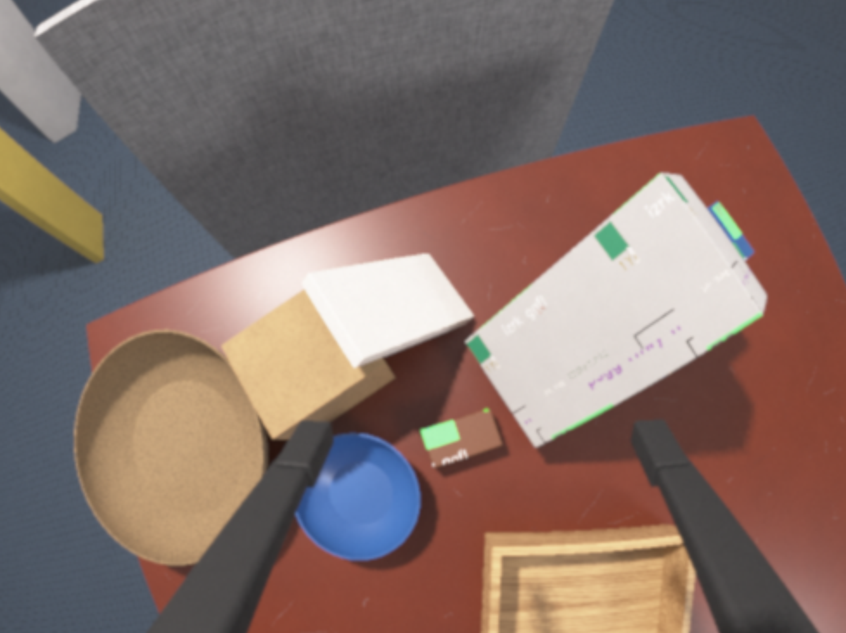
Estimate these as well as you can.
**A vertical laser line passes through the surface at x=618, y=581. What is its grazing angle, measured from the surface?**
~90°

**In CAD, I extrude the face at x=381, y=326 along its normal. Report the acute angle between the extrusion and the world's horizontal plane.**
~44°

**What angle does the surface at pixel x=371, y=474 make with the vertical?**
~89°

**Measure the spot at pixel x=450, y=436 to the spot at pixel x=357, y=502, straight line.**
~3 inches

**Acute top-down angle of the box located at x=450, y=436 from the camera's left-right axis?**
~17°

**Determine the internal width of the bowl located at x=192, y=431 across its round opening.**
~7 inches

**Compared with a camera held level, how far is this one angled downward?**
~75°

